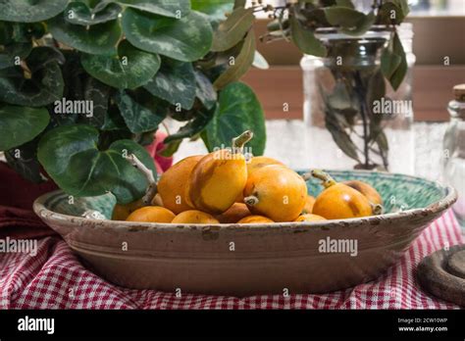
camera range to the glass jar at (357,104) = 120.2 centimetres
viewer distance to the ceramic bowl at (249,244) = 85.4 centimetres
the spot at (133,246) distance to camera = 88.0 centimetres
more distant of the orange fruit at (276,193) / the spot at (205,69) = the spot at (205,69)
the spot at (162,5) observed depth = 100.0 centimetres
